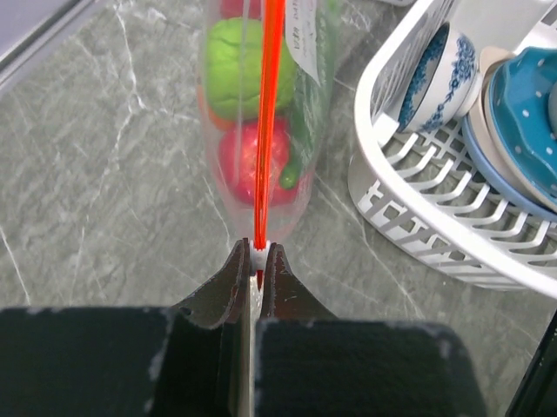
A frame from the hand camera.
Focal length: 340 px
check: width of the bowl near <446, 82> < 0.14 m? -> yes
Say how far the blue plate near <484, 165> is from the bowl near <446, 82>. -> 0.094 m
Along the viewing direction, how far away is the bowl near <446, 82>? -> 0.323 m
